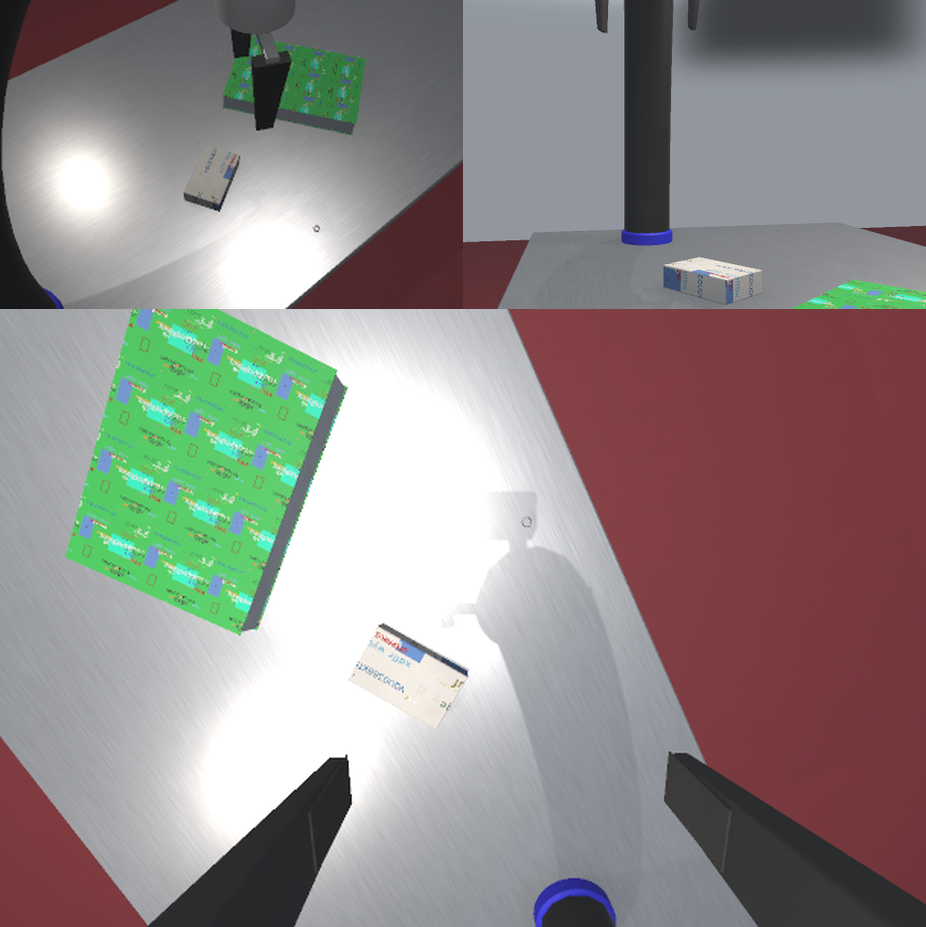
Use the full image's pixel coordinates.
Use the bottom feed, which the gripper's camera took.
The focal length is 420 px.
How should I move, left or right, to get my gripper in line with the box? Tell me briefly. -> Left!
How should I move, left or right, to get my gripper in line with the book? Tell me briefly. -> Left!
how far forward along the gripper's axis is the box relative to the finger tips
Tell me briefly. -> About 10.5 inches, forward only.
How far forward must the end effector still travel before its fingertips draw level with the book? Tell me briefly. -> About 10.4 inches, forward only.
